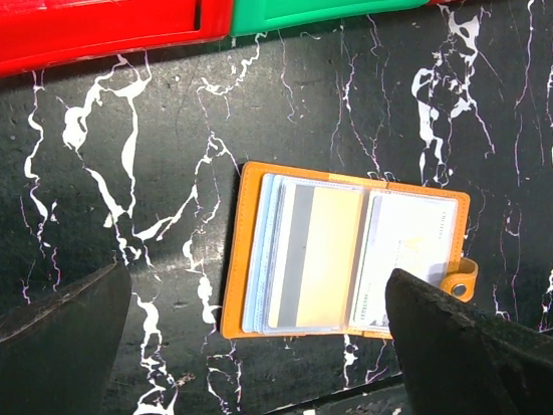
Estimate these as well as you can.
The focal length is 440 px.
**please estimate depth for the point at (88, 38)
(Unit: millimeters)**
Somewhere near 179 mm.

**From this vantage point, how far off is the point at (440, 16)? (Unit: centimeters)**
About 29.3 cm.

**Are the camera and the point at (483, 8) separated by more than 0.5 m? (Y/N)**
N

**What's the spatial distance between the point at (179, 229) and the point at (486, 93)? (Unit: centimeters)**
It comes to 23.7 cm.

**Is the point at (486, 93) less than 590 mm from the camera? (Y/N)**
Y

